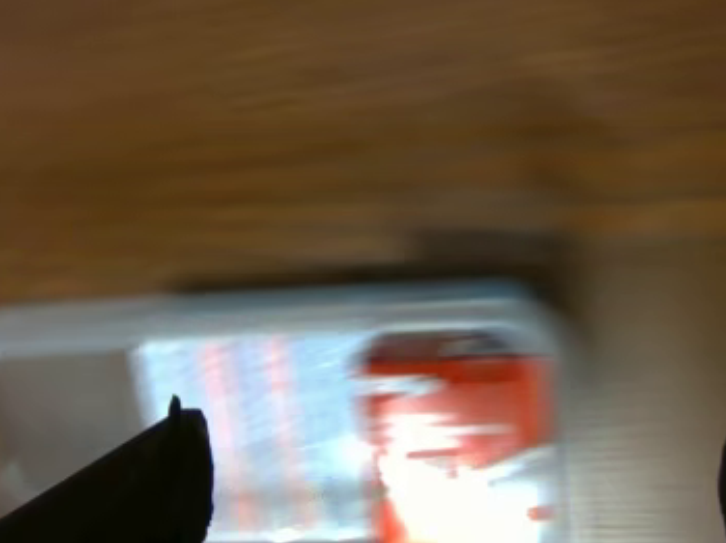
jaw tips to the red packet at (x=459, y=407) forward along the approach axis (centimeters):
12.0
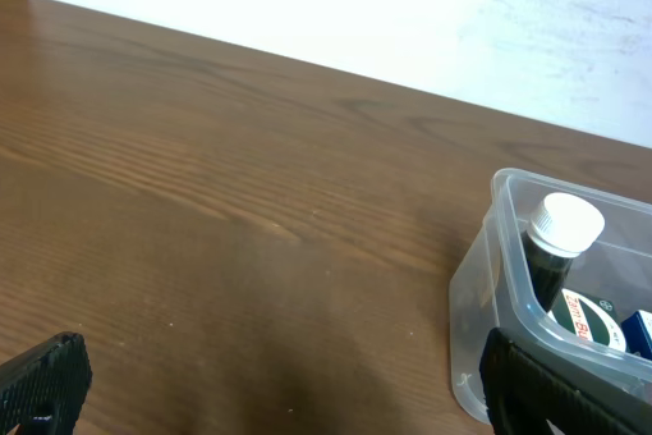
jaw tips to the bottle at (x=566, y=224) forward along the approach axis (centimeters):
11.1
